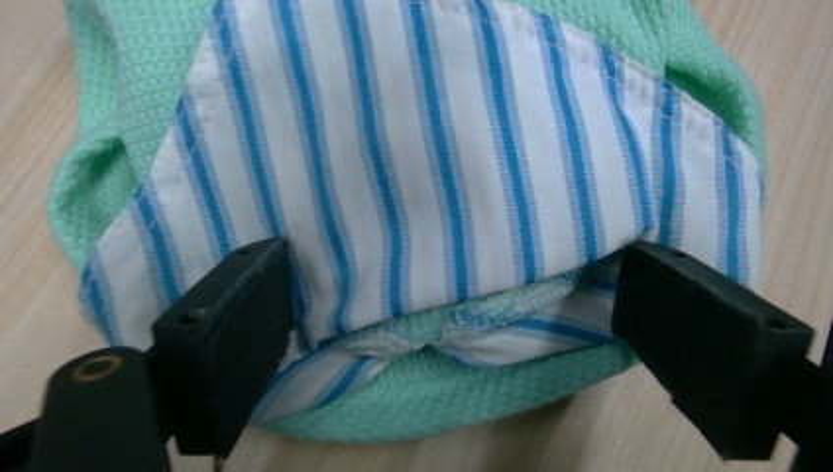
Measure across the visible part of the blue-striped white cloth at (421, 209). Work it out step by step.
Physical size ≈ 13.4 cm
Endpoints: (126, 209), (759, 209)
Apparent size = 759 - 126 = 633 px
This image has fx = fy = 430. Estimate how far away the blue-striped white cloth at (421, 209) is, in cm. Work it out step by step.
Distance = focal length * physical size / apparent size = 430 * 13.4 / 633 = 9.1 cm
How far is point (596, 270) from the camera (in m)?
0.09
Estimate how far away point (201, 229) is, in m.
0.09
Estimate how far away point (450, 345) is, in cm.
9.0
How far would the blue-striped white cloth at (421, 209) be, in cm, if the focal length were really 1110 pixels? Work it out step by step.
Distance = focal length * physical size / apparent size = 1110 * 13.4 / 633 = 23.5 cm
